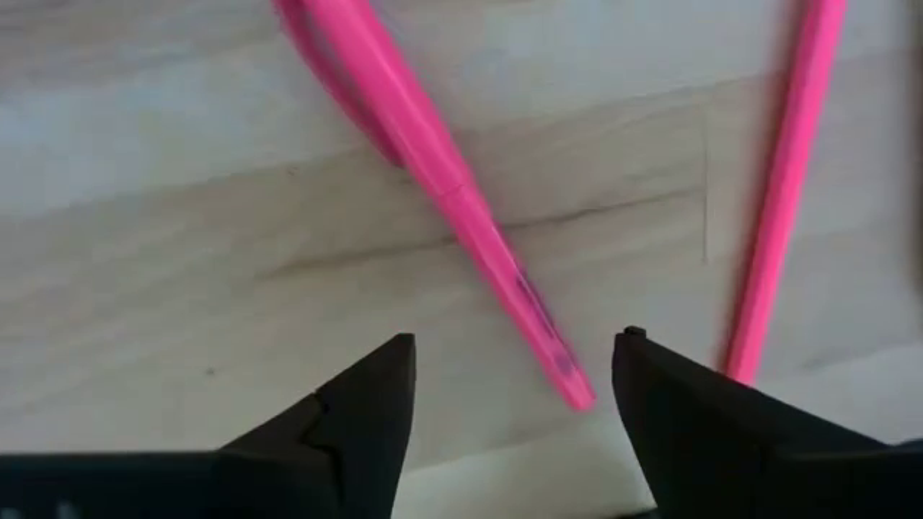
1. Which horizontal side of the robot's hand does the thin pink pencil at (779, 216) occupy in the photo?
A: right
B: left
A
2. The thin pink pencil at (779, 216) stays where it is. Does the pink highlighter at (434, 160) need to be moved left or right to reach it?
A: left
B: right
B
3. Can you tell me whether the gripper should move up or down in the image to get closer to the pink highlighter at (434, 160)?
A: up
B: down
A
